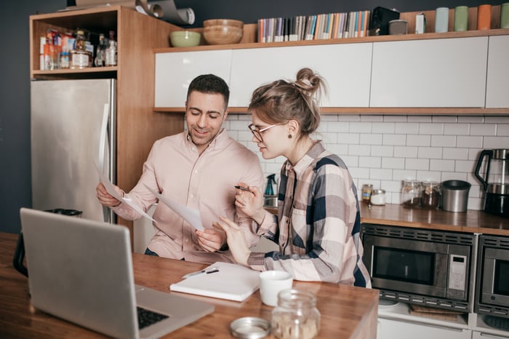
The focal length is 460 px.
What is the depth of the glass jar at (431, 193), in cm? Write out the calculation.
Edge pixels: (430, 181), (430, 208)
True size ~ 20.1 cm
Size in the image = 208 - 181 = 27 px
Depth = focal length * true size / size in the image = 460 * 20.1 / 27 = 342.4 cm
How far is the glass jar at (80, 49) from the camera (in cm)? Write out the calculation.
Edge pixels: (80, 29), (80, 68)
True size ~ 32.6 cm
Size in the image = 68 - 29 = 39 px
Depth = focal length * true size / size in the image = 460 * 32.6 / 39 = 384.5 cm
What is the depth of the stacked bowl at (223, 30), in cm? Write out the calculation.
Edge pixels: (202, 32), (243, 31)
True size ~ 32.4 cm
Size in the image = sqrt((243 - 202)**2 + (32 - 31)**2) = 41 px
Depth = focal length * true size / size in the image = 460 * 32.4 / 41 = 363.5 cm
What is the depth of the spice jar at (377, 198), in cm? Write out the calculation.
Edge pixels: (377, 189), (377, 205)
True size ~ 12.5 cm
Size in the image = 205 - 189 = 16 px
Depth = focal length * true size / size in the image = 460 * 12.5 / 16 = 359.4 cm
